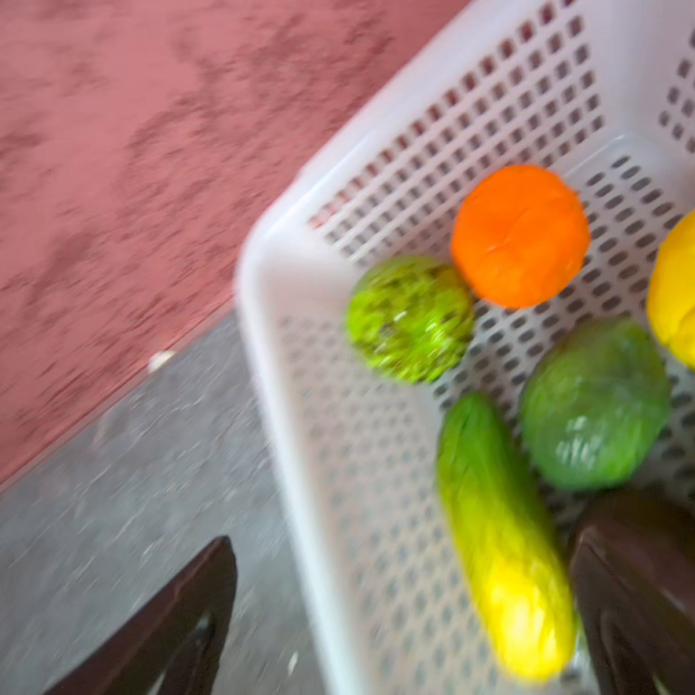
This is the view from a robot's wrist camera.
<question>how much left or right till im lined up with the white basket seen at (265, 282)</question>
<answer>73 mm left</answer>
<question>How far is the white basket seen at (265, 282) displaced vertically from the end effector's aim, in the end effector frame?</question>
<answer>14 mm up</answer>
<question>if the hand moves 90 mm straight ahead, does it still fall short of the white basket seen at (265, 282)
(yes/no)</question>
<answer>yes</answer>
